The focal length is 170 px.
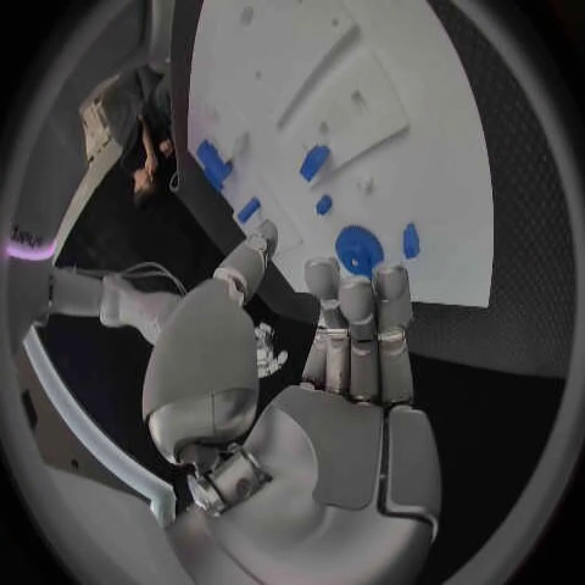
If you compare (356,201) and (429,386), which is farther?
(429,386)

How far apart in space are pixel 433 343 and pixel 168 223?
3.102 feet

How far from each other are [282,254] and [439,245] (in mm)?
270

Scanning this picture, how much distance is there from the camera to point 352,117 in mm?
96

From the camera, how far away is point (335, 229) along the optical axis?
20.4 centimetres

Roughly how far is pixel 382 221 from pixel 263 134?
154 millimetres

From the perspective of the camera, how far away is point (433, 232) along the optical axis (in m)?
0.120

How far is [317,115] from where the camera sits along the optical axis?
0.356 feet

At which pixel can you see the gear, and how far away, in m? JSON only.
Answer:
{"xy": [357, 248], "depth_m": 0.179}

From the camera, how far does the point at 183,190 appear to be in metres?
0.451

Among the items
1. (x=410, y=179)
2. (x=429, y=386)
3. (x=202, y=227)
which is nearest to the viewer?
(x=410, y=179)

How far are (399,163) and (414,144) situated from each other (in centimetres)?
2.0

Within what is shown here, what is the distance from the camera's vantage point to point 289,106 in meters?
0.117

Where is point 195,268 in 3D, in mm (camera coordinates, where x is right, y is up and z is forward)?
(-424, 84, 638)

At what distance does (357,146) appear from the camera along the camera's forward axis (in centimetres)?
11.0

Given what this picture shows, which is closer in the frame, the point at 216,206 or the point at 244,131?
the point at 244,131

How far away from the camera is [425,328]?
0.689ft

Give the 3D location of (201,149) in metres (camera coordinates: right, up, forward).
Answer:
(-0.145, 0.179, 0.198)

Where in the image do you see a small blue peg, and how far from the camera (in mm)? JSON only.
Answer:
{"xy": [410, 239], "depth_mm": 125}
